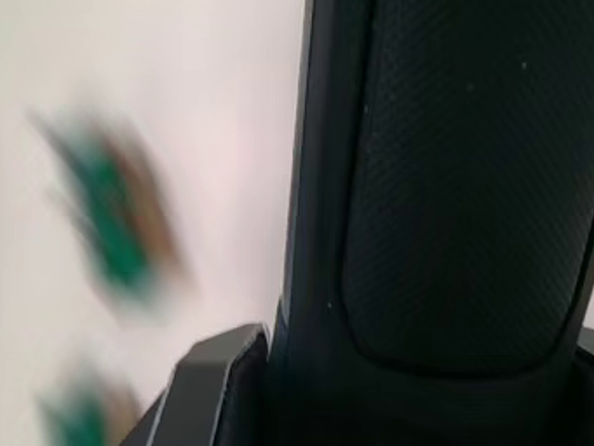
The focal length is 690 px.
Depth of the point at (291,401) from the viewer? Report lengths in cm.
about 7.7 cm
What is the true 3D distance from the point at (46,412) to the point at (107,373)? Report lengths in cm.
about 2.2 cm
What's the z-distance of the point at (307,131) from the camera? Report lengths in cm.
about 7.0 cm
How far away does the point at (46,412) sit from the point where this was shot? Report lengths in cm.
about 19.2 cm
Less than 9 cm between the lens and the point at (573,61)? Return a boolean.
true
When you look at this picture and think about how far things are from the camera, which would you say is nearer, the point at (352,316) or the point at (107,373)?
the point at (352,316)
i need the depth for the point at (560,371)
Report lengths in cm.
about 7.2 cm
